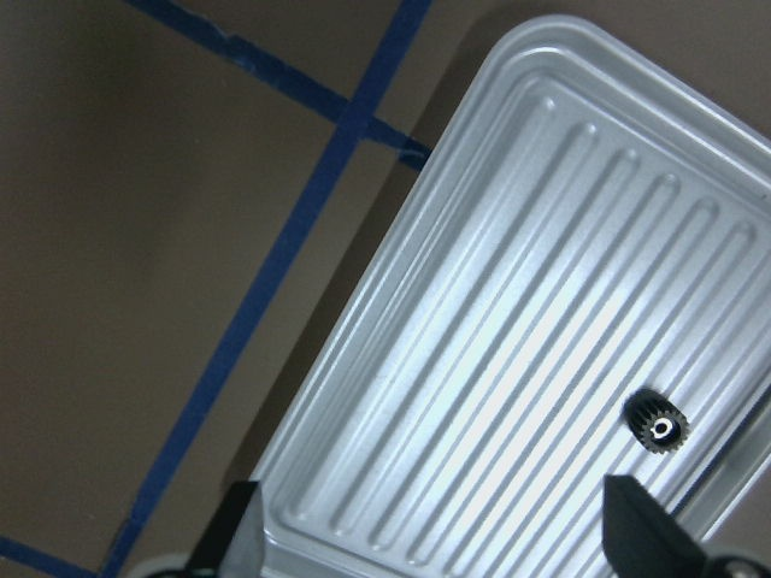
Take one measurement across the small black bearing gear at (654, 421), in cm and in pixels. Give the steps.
Physical size: about 2.1 cm
Edges: (637, 439), (672, 404)
Size in pixels = sqrt((672 - 637)^2 + (439 - 404)^2) = 49 px
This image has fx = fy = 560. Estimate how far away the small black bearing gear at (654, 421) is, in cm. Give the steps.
Distance from the camera = focal length * physical size / size in pixels = 560 * 2.1 / 49 = 24.0 cm
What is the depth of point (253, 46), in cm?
19.6
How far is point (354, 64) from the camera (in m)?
0.200
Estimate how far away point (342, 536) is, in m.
0.252
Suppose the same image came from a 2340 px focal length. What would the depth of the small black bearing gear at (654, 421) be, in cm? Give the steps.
Distance from the camera = focal length * physical size / size in pixels = 2340 * 2.1 / 49 = 100.3 cm
